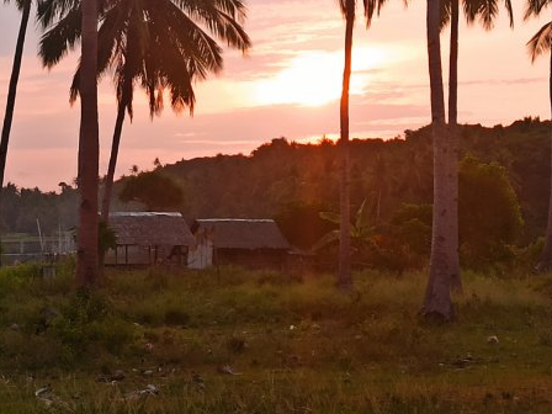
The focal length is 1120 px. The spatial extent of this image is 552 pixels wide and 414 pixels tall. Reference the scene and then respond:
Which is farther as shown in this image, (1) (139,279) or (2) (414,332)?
(1) (139,279)

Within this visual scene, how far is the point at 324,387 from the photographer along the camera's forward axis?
12.1 metres

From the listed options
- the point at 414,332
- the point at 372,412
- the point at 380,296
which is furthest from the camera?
the point at 380,296

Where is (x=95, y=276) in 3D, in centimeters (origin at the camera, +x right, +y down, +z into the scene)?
(-422, 164, 2613)

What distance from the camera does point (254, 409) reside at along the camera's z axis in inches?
391

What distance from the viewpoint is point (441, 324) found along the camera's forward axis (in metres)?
21.0

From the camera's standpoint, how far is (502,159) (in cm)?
7663

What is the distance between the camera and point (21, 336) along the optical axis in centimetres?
1677

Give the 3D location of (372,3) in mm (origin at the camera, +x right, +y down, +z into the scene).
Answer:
(2821, -6036, 33839)

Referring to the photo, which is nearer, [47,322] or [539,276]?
[47,322]

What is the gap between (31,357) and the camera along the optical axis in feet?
50.2

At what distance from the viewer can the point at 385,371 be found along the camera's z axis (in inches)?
567

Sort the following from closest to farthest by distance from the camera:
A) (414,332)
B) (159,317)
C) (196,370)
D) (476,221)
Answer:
(196,370) → (414,332) → (159,317) → (476,221)

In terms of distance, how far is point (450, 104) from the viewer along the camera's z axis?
30.9 meters

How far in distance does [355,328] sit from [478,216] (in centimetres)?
3345

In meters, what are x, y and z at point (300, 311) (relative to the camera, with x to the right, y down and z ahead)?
(0.46, 2.11, 23.11)

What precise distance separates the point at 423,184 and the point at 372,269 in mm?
25192

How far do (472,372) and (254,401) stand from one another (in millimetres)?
4680

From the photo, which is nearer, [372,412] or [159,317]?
[372,412]

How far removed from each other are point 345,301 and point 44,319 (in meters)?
7.89

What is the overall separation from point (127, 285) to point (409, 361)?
1467 cm

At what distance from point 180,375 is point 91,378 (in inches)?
43.4

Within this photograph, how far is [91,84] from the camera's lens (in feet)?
86.2
